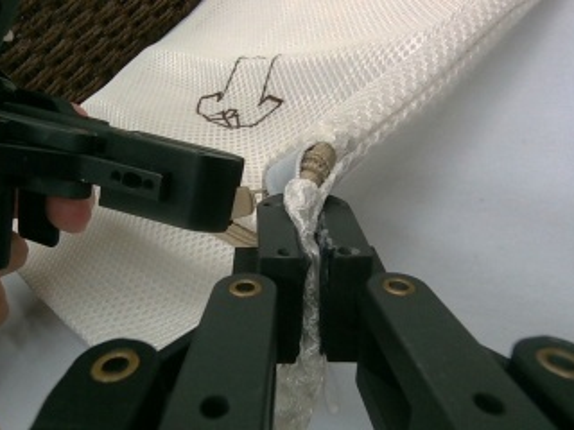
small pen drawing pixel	(239,99)
